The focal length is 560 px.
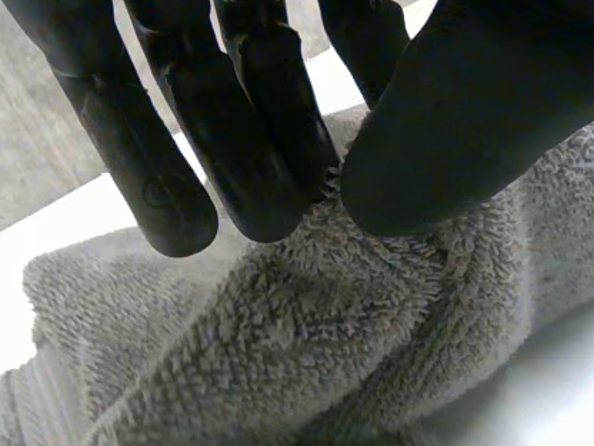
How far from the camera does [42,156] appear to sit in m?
0.667

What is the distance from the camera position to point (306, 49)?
82.9cm

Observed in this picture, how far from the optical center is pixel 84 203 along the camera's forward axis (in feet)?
2.001

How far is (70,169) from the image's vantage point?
0.686m

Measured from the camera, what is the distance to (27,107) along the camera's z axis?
2.136 feet
